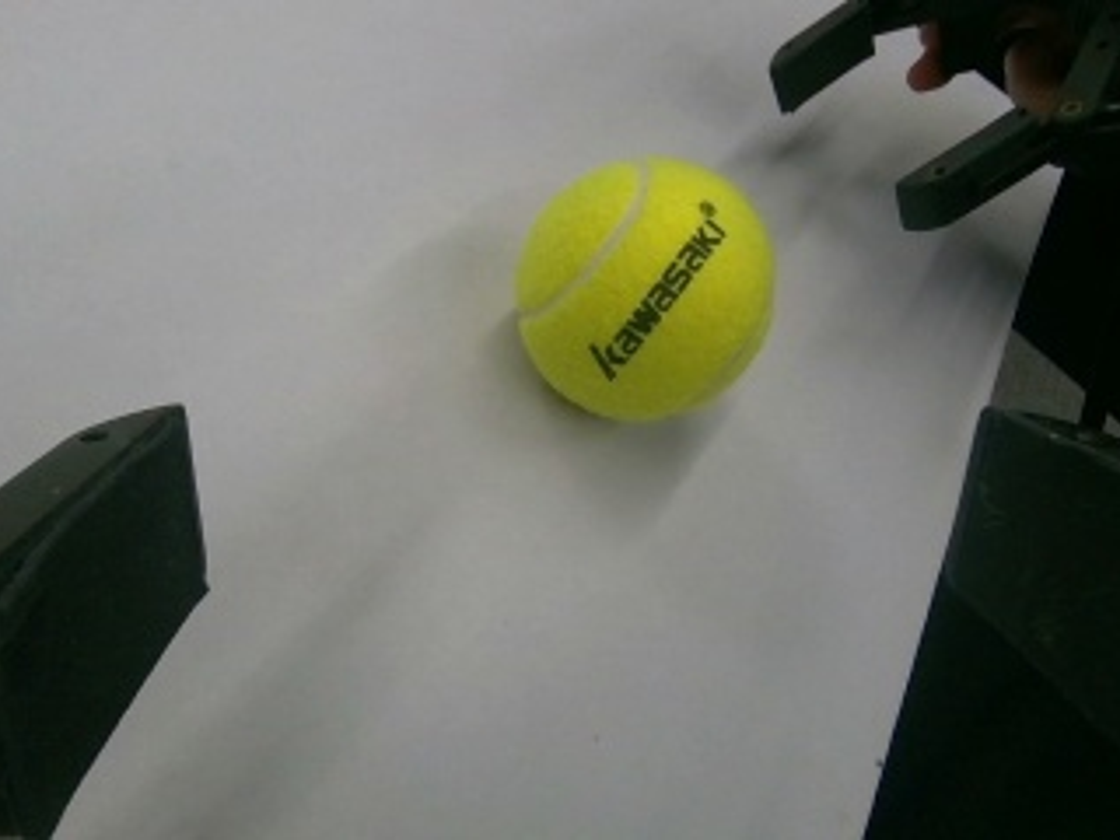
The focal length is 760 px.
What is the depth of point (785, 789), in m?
0.185
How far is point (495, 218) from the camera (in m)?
0.244
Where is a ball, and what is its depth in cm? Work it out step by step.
Pixel: (645, 288)
Opposite edges: (622, 161), (668, 416)
Size in the image = √((668 - 622)² + (416 - 161)²) = 259 px
Physical size ≈ 6.3 cm
Depth = focal length · physical size / size in the image = 760 · 6.3 / 259 = 18.5 cm
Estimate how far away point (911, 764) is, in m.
0.200
